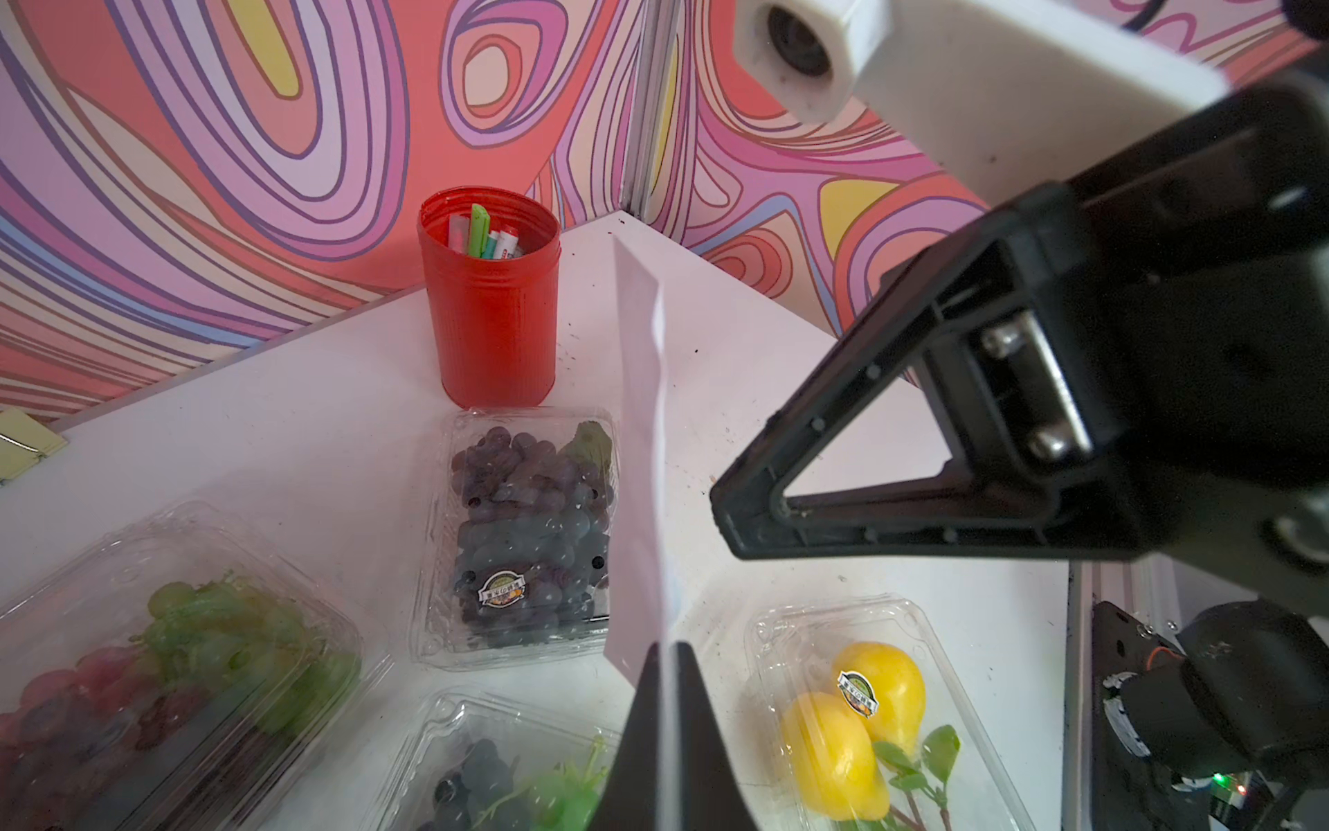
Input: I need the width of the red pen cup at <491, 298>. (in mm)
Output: 99 mm.
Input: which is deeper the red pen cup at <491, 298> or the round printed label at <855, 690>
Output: The red pen cup.
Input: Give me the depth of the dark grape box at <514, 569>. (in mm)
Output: 276 mm.
